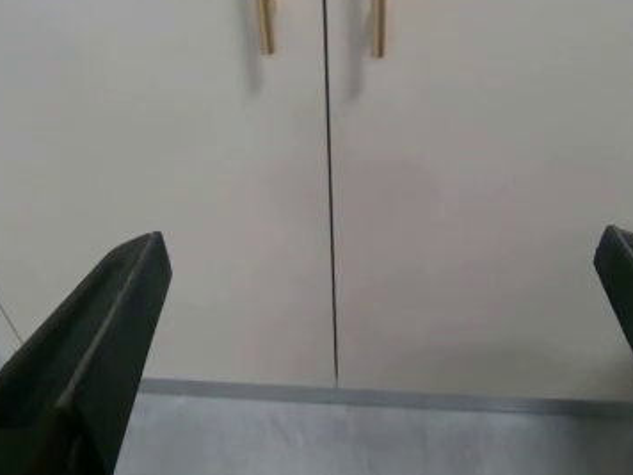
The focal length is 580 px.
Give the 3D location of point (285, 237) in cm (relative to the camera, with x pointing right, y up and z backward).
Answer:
(-3.0, 0.0, -57.0)

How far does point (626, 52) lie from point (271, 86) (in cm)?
26.9

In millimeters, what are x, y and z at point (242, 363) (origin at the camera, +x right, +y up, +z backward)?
(-90, -155, -708)

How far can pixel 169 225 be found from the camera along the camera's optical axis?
575 millimetres

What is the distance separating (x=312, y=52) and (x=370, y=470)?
1.774ft

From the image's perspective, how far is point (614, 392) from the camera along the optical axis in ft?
2.218

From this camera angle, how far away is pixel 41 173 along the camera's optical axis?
551 millimetres

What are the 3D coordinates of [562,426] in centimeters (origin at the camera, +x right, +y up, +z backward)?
(34.4, -26.3, -77.8)

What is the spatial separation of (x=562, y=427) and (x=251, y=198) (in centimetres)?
55.4

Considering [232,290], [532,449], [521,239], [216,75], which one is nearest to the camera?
[216,75]

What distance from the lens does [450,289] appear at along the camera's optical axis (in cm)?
59.3

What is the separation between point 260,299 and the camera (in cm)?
63.2

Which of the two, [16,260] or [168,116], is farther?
[16,260]

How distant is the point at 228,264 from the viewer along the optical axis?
1.971ft

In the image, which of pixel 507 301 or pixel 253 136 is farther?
pixel 507 301

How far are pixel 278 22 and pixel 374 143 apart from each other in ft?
0.404

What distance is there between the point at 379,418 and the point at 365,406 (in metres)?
0.029

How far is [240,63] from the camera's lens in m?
0.461

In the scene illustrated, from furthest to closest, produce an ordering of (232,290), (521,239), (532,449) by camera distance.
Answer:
(532,449)
(232,290)
(521,239)

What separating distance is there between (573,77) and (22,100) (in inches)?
17.62

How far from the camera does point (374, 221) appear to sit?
0.548m

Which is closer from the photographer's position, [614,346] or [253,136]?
[253,136]

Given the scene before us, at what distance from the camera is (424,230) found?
54.8 cm
